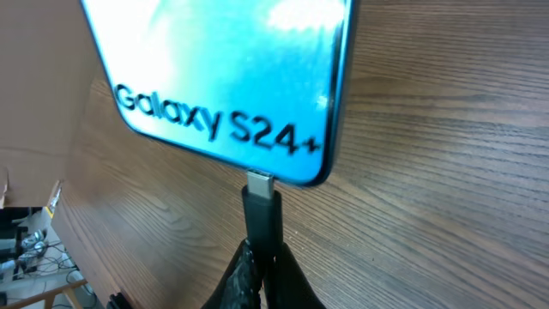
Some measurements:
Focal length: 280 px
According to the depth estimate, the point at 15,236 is 258.0 centimetres from the camera.
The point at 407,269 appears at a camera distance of 26.7 centimetres.
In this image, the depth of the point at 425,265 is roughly 26.0 centimetres.
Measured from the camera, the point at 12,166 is 65.5 centimetres away.
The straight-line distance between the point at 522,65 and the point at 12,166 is 93.7 centimetres.
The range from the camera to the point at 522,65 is 24.0 centimetres.
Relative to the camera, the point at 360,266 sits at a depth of 29.2 centimetres.
